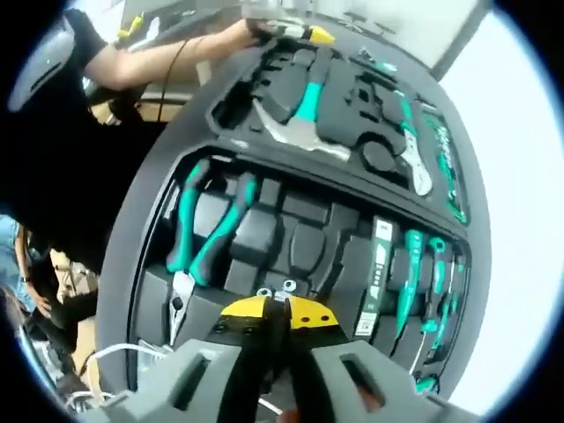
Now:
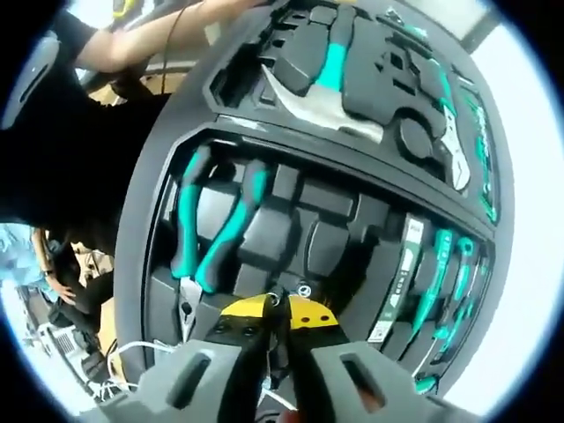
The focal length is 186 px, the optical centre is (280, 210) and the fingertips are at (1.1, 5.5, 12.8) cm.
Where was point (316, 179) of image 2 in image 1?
[296, 192]
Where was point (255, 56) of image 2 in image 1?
[247, 92]
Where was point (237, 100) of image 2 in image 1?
[232, 125]
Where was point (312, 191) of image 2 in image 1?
[292, 202]
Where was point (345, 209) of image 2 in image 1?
[321, 216]
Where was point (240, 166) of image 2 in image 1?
[231, 181]
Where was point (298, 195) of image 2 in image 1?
[281, 203]
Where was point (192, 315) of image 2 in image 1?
[182, 311]
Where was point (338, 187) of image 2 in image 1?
[314, 198]
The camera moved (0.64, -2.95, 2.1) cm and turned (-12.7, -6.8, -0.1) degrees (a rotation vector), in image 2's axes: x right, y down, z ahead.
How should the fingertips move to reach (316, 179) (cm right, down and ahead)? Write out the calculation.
Same point in image 1: (296, 192)
Lens distortion: small
With the camera's turn undone = (296, 192) rotated by (12.7, 6.8, 0.1) degrees = (320, 148)
Shift in y = 148 − 179 = -31 px
Pixels from centre = 148 − 210 = -62 px
Depth = (focal length × move down − pixels from centre × move ahead) ÷ shift = (186 × (-2.95) − (-62) × 2.1) ÷ (-31) = (-548.7 − (-130.2)) ÷ (-31) = -418.5 ÷ (-31) = 13.5 cm
Right of the camera = (x − centre x) × depth ÷ focal length = (316 − 280) × 13.5 ÷ 186 = 2.6 cm
Down from the camera = (y − centre y) × depth ÷ focal length = (179 − 210) × 13.5 ÷ 186 = -2.2 cm
Offset = (right, down, depth) − fingertips = (2.6, -2.2, 13.5) − (1.1, 5.5, 12.8) = (1.5, -7.7, 0.7) cm
Between the fingers? no
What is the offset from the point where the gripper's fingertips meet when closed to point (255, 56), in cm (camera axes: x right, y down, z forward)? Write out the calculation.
Same point in image 1: (247, 92)
Lens distortion: too large to triangulate
Depth by eye ≈ 13.5 cm
Right of the camera ≈ -2.4 cm
Down from the camera ≈ -15.0 cm
Offset = (right, down, depth) − fingertips = (-2.4, -15.0, 13.5) − (1.1, 5.5, 12.8) = (-3.5, -20.5, 0.7) cm
Between the fingers? no
